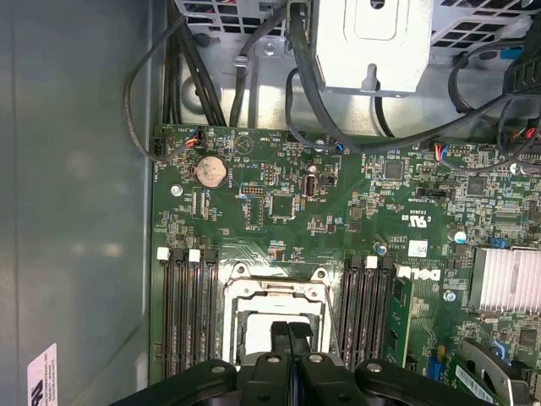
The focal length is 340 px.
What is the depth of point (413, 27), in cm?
14.0
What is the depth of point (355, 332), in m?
0.24
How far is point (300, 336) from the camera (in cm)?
13.6
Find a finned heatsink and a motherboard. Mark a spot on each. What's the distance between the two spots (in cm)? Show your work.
Finned heatsink: pixel (505, 281), depth ≈ 22.5 cm
Motherboard: pixel (380, 249), depth ≈ 22.6 cm
Offset across the image ≈ 8.8 cm
Depth offset = 22.6 − 22.5 = 0.1 cm
Total distance = √(offset across the image² + depth offset²) = √(8.8² + 0.1²) = 8.8 cm
